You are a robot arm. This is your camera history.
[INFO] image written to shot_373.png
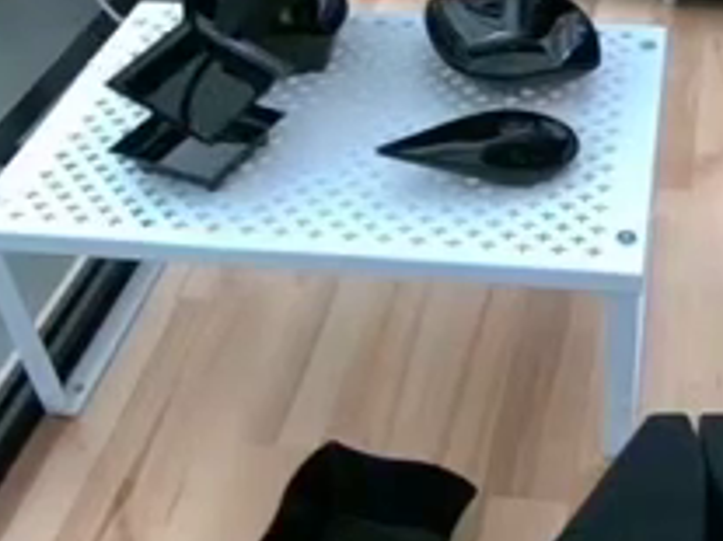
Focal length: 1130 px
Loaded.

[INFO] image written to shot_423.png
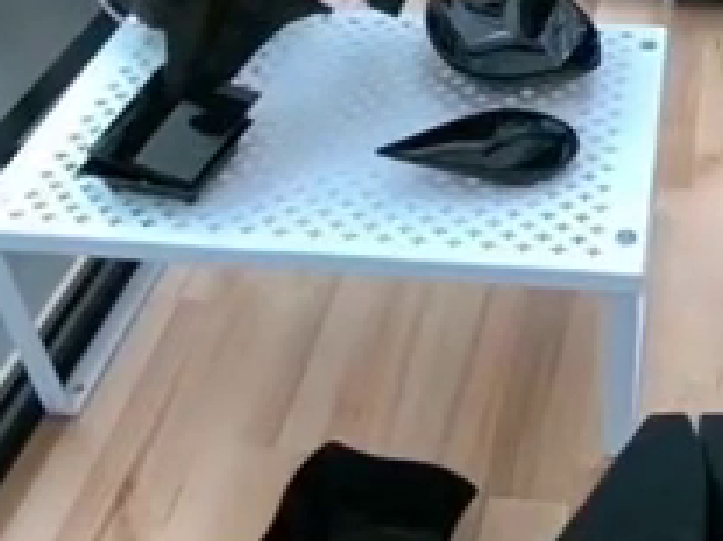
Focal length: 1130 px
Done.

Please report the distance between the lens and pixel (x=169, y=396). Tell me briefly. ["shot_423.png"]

About 65.4 cm from the camera.

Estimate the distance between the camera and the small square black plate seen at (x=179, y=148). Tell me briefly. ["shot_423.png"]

Looks like 56.7 cm.

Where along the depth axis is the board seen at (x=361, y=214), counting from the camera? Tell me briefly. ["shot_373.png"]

Close to 53.6 cm.

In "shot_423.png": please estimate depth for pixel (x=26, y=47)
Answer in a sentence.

The camera is 265.5 cm from pixel (x=26, y=47).

